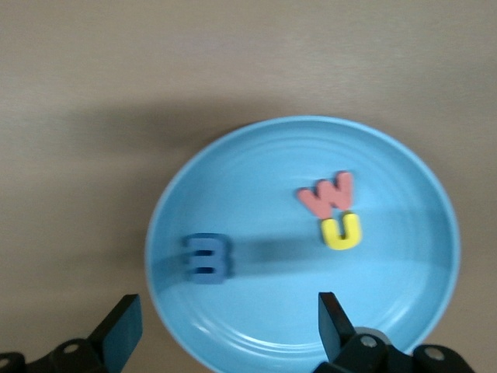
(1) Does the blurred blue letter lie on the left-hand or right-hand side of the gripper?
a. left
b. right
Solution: a. left
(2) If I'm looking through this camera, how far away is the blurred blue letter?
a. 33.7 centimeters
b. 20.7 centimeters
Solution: b. 20.7 centimeters
